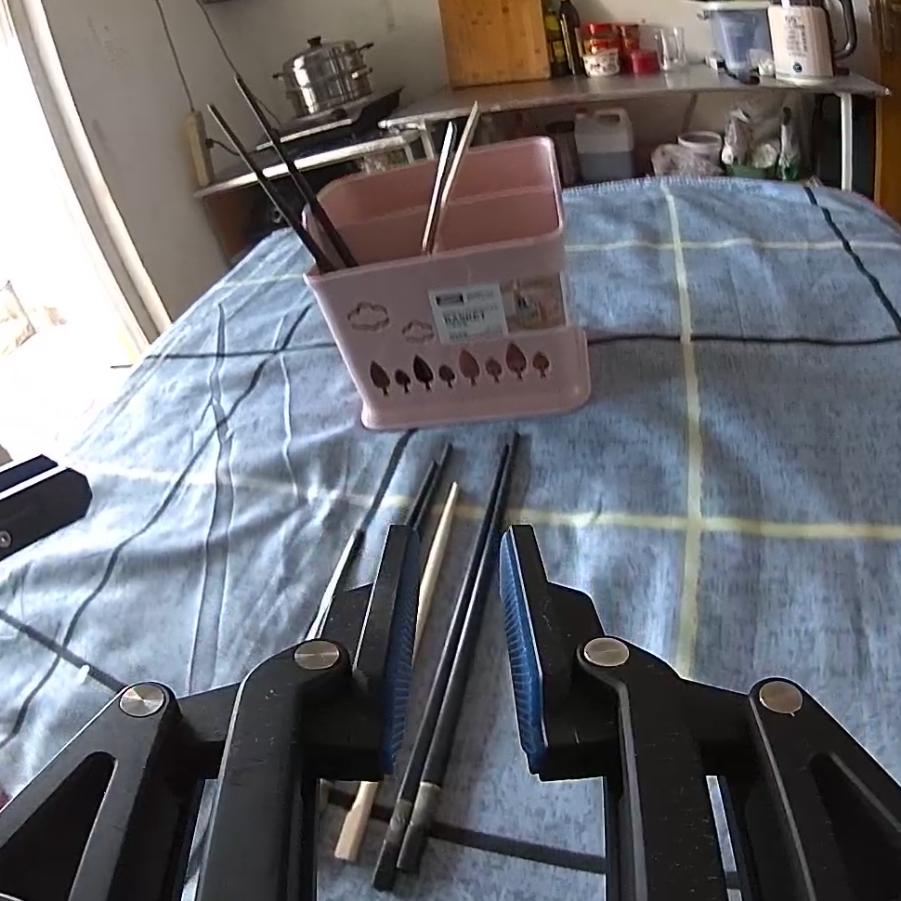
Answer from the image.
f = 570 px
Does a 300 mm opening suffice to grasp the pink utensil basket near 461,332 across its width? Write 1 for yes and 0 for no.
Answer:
1
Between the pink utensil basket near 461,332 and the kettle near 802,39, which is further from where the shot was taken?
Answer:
The kettle
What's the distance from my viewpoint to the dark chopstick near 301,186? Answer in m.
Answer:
0.319 m
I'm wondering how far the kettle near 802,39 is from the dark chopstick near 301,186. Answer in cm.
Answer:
115.8 cm
